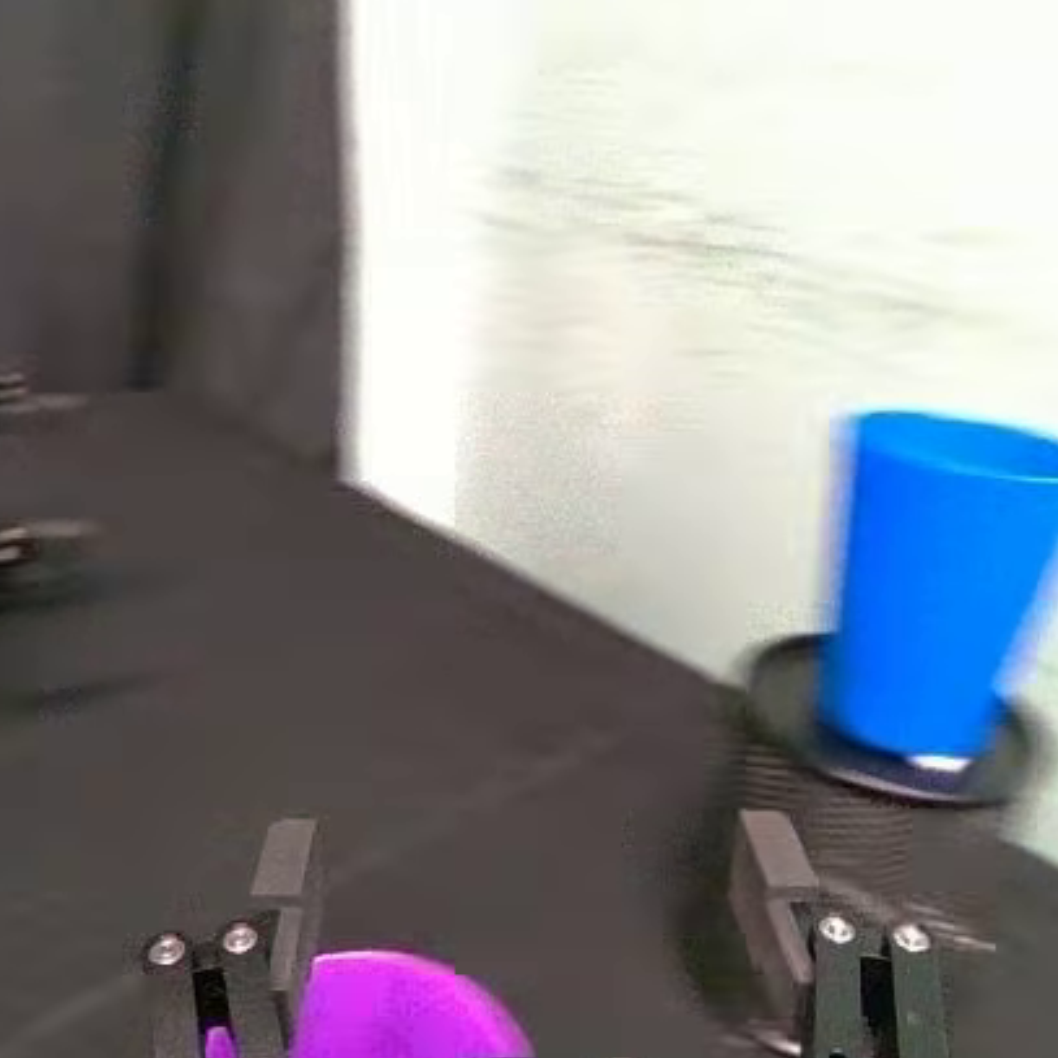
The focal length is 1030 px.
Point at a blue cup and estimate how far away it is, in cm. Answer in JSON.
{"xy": [965, 510], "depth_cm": 23.9}
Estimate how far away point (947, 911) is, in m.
0.269
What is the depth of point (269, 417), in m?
0.944
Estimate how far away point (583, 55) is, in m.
0.841
